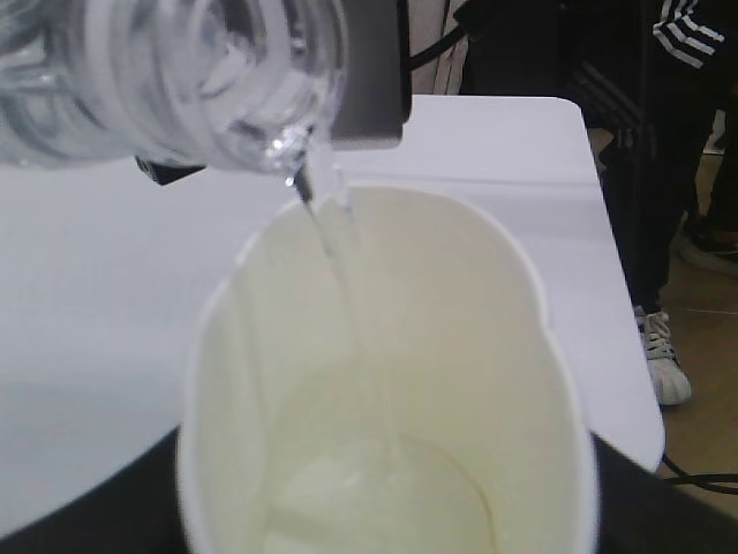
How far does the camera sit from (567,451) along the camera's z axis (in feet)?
0.272

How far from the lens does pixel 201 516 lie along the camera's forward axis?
0.239ft

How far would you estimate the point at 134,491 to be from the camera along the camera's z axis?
7.5 centimetres

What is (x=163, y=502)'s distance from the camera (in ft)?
0.235

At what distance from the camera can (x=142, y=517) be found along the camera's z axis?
2.69 inches

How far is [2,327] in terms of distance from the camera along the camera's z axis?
0.805 ft

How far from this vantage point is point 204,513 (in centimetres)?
7.4

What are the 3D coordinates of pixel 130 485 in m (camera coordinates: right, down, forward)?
(-0.032, 0.030, 0.076)

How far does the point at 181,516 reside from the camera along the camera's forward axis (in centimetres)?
6.9

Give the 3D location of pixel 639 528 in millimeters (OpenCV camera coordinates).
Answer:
(30, 30, 65)

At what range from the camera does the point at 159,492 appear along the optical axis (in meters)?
0.074
